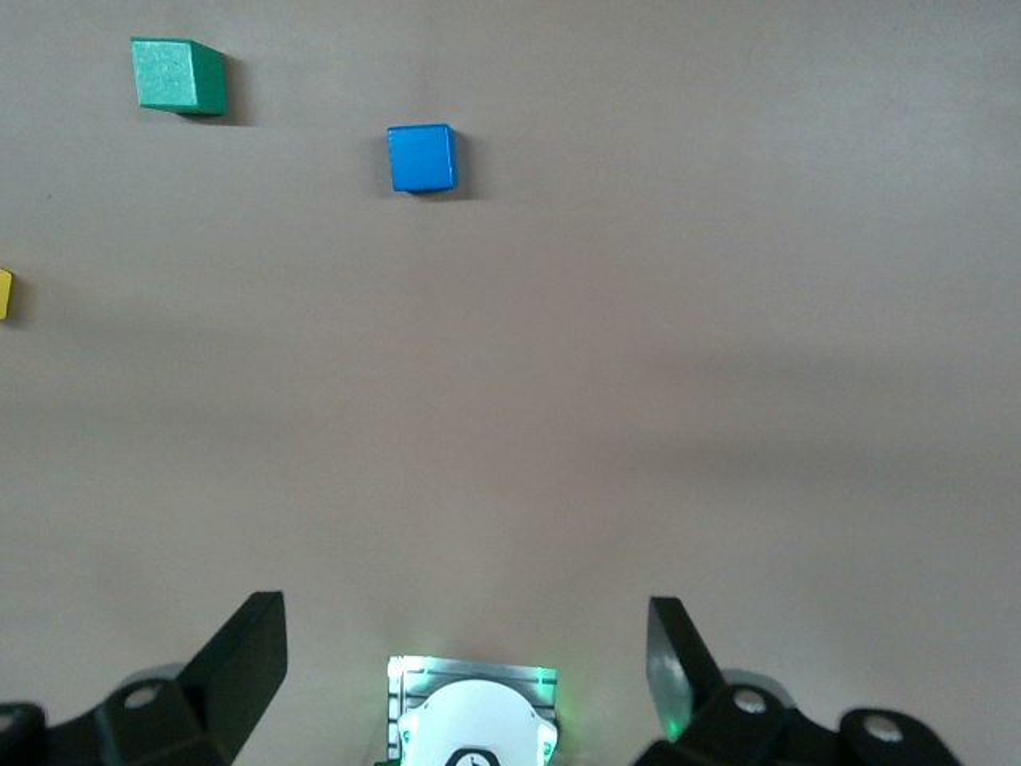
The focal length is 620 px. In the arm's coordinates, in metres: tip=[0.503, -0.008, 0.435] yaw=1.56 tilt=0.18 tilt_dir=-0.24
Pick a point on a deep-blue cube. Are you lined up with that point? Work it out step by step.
Deep-blue cube: at (423, 152)
Spot straight below the gripper: (517, 316)
Gap right in the picture ≈ -0.075 m
Gap up in the picture ≈ 0.144 m
Picture right, in the arm's axes = (cos(yaw), sin(yaw)) = (cos(1.56), sin(1.56)) = (0.011, 1.000)
Picture up, in the arm's axes = (-sin(yaw), cos(yaw)) = (-1.000, 0.011)
Move = gap right × picture right + gap up × picture up = -0.075 × (0.011, 1.000) + 0.144 × (-1.000, 0.011) = (-0.145, -0.073) m
Goal = tip + move = (0.503, -0.008) + (-0.145, -0.073) = (0.358, -0.081) m
Distance to move = √((-0.145)² + (-0.073)²) = 0.162 m
Lined up (within 0.02 m)? 0.162 ≥ 0.02, so no
